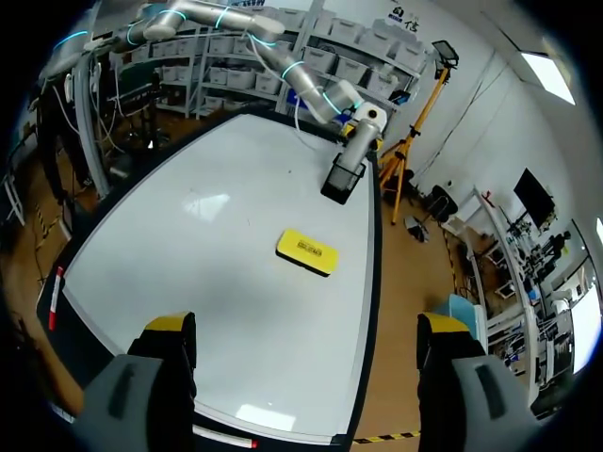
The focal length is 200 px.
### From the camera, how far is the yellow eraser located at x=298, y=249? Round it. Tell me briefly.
The z-distance from the camera to the yellow eraser located at x=298, y=249 is 35 cm.

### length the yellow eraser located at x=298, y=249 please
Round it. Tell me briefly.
The estimated length of the yellow eraser located at x=298, y=249 is 11 cm.

